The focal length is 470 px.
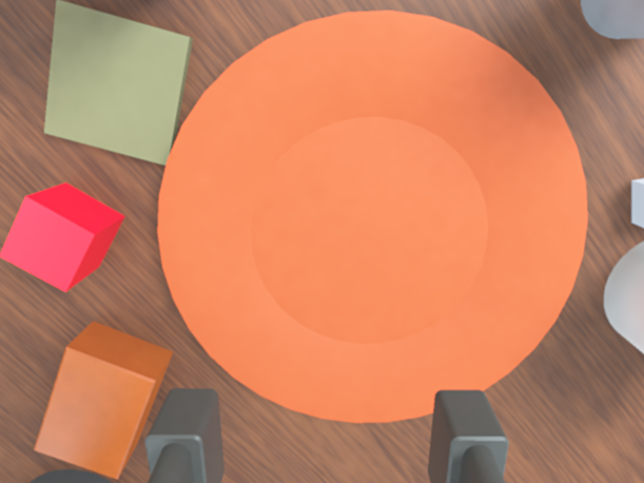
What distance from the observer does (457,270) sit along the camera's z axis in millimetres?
286

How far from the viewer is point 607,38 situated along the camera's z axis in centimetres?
24.9

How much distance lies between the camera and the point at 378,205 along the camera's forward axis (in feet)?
0.90

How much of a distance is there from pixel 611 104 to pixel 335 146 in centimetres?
15.4

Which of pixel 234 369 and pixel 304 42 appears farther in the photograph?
pixel 234 369

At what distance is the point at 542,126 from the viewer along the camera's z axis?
0.822ft

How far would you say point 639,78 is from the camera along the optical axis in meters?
0.26

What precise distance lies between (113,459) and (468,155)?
283mm

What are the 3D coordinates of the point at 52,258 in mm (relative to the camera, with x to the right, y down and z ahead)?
(-144, 9, 251)

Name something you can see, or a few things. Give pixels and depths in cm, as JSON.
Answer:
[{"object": "plate", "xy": [372, 215], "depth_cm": 27.7}, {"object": "block", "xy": [101, 399], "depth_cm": 28.2}, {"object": "cube", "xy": [61, 235], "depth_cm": 24.7}, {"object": "tile", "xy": [115, 82], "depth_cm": 25.4}]

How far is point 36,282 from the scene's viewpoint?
297 mm

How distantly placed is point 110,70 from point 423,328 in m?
0.24

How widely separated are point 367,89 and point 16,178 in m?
0.21

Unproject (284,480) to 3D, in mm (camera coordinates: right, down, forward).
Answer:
(-27, 172, 341)

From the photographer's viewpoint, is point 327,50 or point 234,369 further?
point 234,369

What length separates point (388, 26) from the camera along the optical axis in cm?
23.7

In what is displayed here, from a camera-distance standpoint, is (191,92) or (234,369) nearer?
(191,92)

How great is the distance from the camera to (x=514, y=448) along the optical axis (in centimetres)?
32.9
